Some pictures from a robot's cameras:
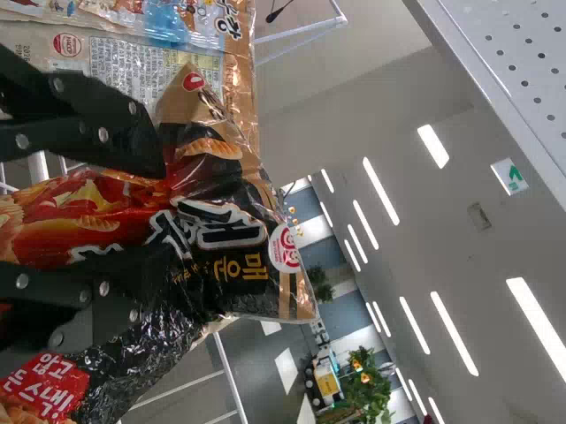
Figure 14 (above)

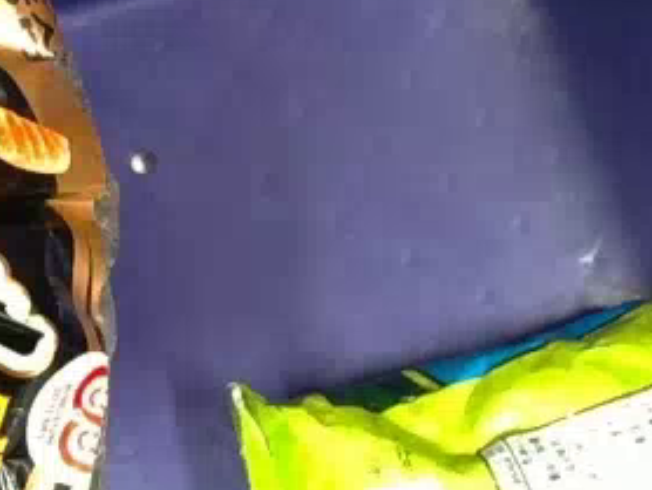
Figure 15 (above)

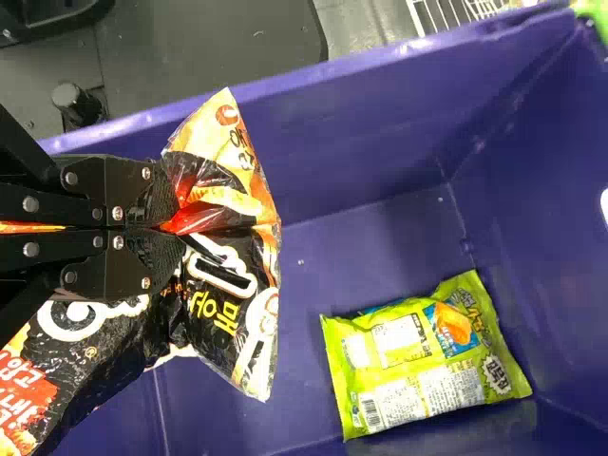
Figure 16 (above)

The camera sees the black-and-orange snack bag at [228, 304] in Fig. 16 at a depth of 17 cm.
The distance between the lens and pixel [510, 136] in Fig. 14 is 24 cm.
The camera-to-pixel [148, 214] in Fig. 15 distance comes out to 25 cm.
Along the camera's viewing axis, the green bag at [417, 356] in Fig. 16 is 31 cm out.
